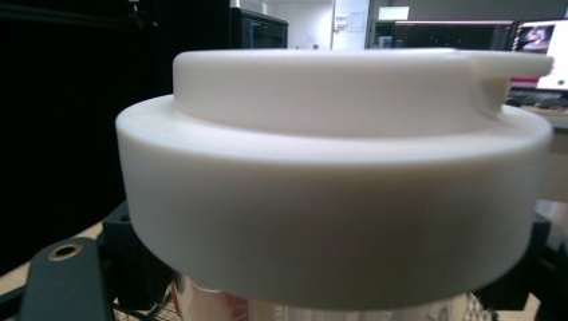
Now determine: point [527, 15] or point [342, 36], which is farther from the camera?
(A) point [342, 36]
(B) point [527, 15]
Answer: A
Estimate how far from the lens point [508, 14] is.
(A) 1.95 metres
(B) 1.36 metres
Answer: A
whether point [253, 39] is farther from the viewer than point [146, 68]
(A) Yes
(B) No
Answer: A
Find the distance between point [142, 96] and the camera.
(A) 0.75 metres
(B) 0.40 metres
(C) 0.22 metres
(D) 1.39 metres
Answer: D
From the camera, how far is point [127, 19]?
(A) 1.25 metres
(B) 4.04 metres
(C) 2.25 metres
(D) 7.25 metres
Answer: A
